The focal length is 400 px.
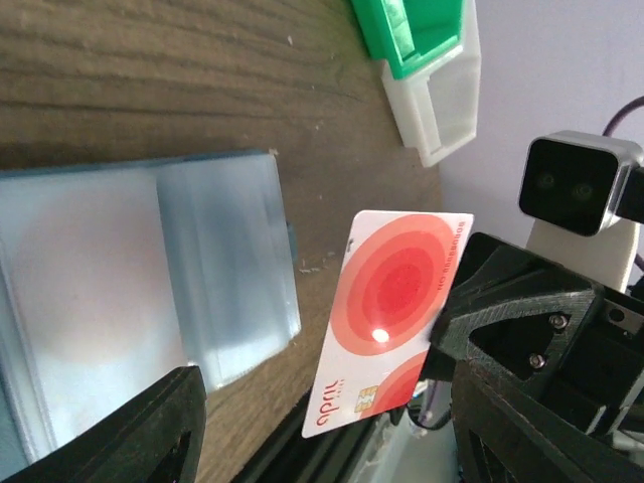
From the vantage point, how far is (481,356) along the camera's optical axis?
158 mm

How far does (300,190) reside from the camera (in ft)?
0.852

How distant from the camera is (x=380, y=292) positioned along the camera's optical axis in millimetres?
128

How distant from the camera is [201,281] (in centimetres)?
16.0

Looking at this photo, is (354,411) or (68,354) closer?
(68,354)

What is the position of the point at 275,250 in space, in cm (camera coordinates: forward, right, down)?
(19.3, -2.5, 0.2)

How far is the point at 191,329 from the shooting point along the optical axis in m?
0.159

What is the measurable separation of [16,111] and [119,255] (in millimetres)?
51

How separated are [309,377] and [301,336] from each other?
3.2 cm

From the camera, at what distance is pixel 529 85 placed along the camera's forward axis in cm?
61.1

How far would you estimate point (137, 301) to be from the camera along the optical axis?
0.131 metres

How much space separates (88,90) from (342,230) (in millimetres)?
209

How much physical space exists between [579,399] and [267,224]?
166mm

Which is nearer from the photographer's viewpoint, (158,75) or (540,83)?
(158,75)

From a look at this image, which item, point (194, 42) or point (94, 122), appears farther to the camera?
point (194, 42)

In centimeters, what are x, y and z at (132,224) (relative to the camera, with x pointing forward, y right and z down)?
(13.0, -6.4, -0.7)

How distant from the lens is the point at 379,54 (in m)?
0.363

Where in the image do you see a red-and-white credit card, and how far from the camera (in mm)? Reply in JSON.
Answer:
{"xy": [397, 303], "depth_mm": 134}
